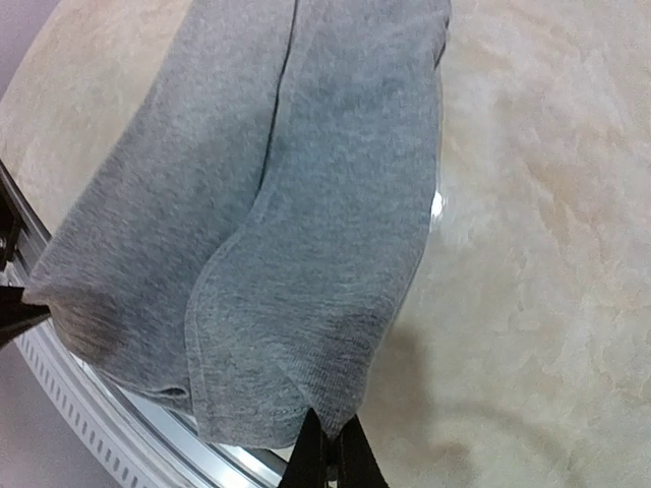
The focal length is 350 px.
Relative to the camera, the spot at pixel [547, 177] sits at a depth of 163 millimetres.
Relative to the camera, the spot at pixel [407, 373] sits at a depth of 171 millimetres.
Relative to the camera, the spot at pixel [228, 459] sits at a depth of 189 millimetres.
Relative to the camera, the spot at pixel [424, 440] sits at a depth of 164 millimetres.
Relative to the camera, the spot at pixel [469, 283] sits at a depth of 169 millimetres.
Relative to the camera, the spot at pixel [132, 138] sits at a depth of 219 millimetres.
